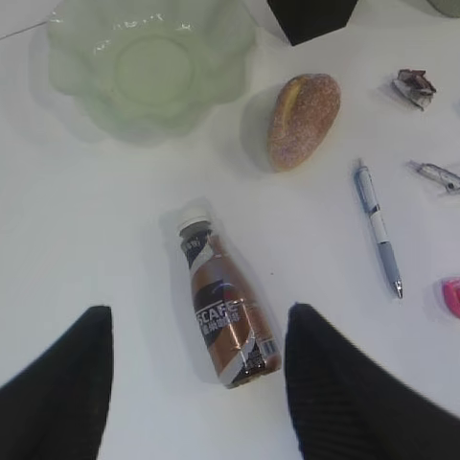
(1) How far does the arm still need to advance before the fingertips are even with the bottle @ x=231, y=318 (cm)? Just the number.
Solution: 24.2
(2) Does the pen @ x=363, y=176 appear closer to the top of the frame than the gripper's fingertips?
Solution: yes
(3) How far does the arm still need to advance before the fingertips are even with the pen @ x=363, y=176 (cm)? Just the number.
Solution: 37.3
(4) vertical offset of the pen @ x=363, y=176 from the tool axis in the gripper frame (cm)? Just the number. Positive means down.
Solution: 6.7
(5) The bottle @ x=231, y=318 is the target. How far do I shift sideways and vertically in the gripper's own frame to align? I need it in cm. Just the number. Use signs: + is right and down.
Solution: (3.2, 15.4)
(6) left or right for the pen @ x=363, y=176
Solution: right
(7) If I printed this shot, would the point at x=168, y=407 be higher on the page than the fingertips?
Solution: no
